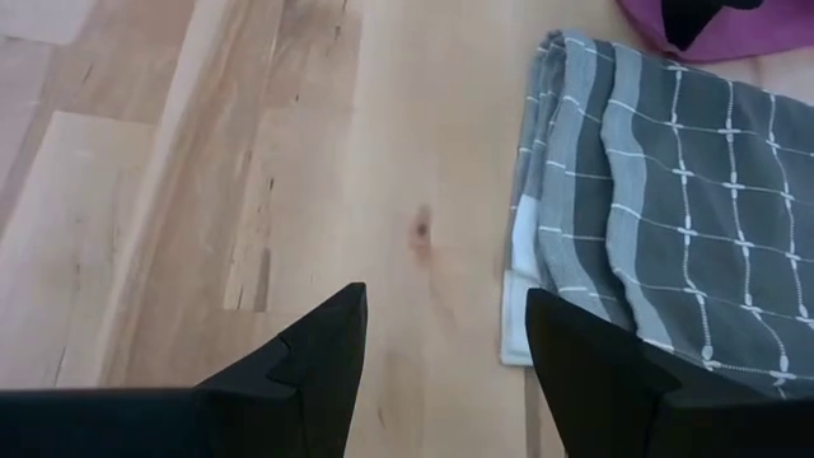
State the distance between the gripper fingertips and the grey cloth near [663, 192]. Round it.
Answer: That's about 6 inches.
